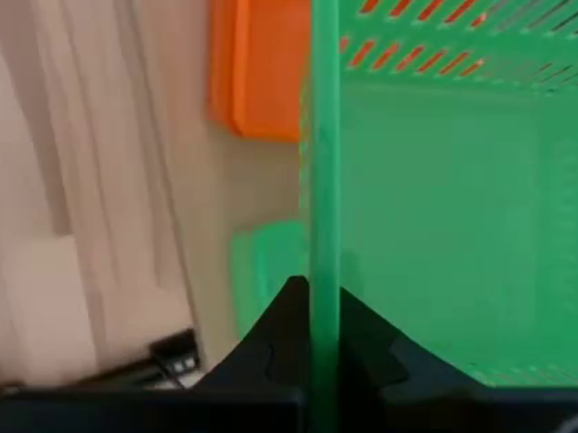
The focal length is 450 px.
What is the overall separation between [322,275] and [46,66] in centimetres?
33.0

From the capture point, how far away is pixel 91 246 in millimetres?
350

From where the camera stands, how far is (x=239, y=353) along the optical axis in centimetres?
6.7

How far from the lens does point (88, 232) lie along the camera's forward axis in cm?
34.8

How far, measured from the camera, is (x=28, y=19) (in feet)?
1.03

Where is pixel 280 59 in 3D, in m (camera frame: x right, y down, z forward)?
(-0.005, -0.095, 0.273)

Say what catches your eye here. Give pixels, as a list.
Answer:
- green basket [323, 264]

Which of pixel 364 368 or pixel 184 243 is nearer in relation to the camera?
pixel 364 368

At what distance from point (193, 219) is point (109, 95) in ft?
0.56

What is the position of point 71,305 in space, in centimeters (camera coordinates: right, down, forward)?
(-17.1, 7.0, 34.4)

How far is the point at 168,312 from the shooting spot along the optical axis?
39.0 cm

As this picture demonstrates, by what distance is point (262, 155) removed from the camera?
26.1 cm

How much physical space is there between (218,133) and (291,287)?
164mm

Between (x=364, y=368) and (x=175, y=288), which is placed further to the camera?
(x=175, y=288)

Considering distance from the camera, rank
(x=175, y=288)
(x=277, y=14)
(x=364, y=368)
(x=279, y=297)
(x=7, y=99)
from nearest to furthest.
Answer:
(x=364, y=368) < (x=279, y=297) < (x=277, y=14) < (x=7, y=99) < (x=175, y=288)

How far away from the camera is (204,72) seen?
0.24 meters

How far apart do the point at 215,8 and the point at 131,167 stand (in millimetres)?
171

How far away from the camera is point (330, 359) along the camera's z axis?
7.4cm
